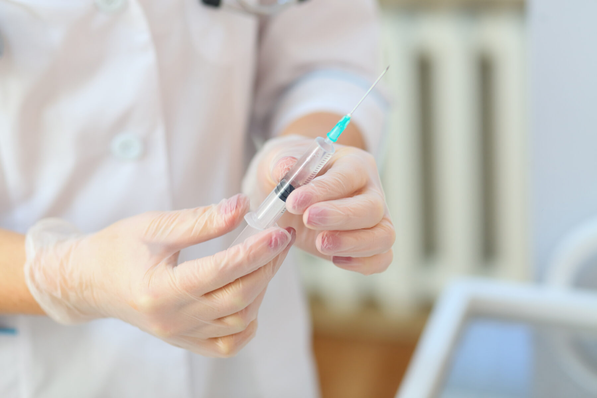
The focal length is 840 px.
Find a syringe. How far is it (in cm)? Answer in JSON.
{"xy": [297, 177], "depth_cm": 55.4}
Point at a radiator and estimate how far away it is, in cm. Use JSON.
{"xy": [446, 160], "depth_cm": 143.3}
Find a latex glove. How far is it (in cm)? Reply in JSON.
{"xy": [156, 274], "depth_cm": 54.3}
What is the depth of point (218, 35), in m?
0.703
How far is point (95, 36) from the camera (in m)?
0.637
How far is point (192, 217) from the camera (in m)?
0.542
